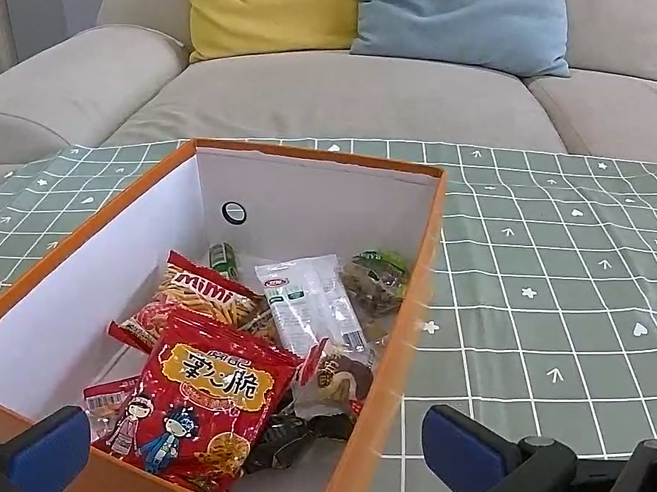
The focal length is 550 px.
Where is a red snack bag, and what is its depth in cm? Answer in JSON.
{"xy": [214, 382], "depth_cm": 31.0}
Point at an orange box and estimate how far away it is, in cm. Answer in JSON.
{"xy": [26, 359], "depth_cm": 31.5}
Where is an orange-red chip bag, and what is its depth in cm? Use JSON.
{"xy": [189, 286], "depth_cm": 40.0}
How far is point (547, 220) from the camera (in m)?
0.525
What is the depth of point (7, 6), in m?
2.474
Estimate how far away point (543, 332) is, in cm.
39.4
